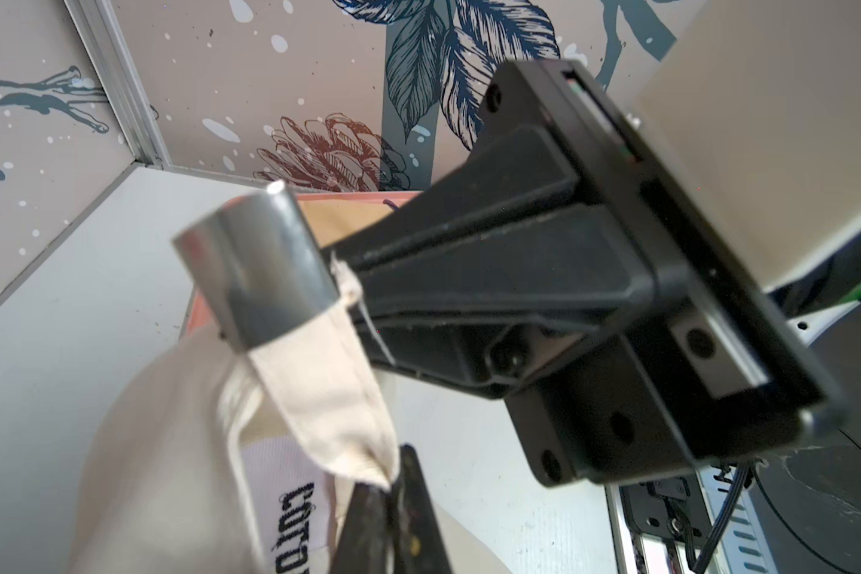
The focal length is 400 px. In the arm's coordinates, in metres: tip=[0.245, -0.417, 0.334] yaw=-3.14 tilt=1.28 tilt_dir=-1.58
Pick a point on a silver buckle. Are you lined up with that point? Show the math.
Silver buckle: at (255, 270)
Where the gripper would land if lowered vertically: (382, 464)
Gap right in the image ~ -0.023 m
Gap up in the image ~ 0.012 m
Image right, in the arm's axes = (cos(yaw), sin(yaw)) = (cos(-3.14), sin(-3.14)) = (-1.000, -0.002)
Image up, in the arm's axes = (-sin(yaw), cos(yaw)) = (0.002, -1.000)
Move = gap right * image right + gap up * image up = -0.023 * (-1.000, -0.002) + 0.012 * (0.002, -1.000) = (0.023, -0.012) m
New position = tip + move = (0.245, -0.417) + (0.023, -0.012) = (0.268, -0.429) m
Distance to move = sqrt(0.023**2 + (-0.012)**2) = 0.026 m
Lined up (within 0.02 m)? 0.026 >= 0.02, so no
